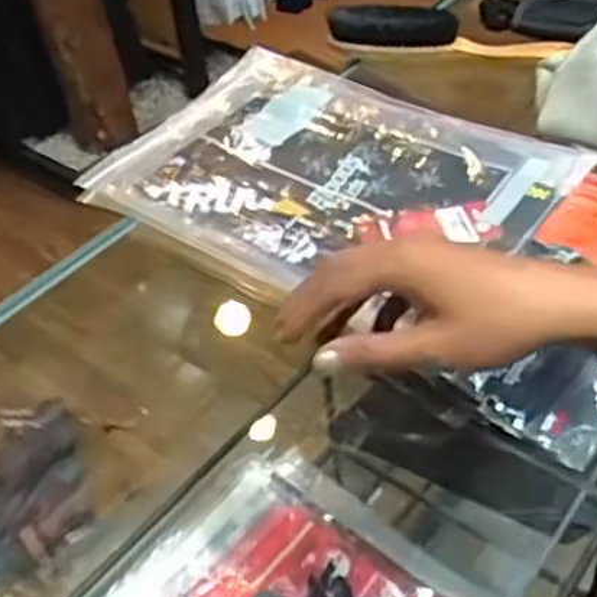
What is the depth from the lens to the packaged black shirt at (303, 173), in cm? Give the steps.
Edge pixels: (78, 183), (594, 160)
Physical span across the line of sight ≈ 41.6 cm
Span in the image = √((594 − 78)² + (183 − 160)²) = 517 px
Focal length ≈ 820 px
Distance = focal length × physical span / span in the image = 820 × 41.6 / 517 = 66.0 cm
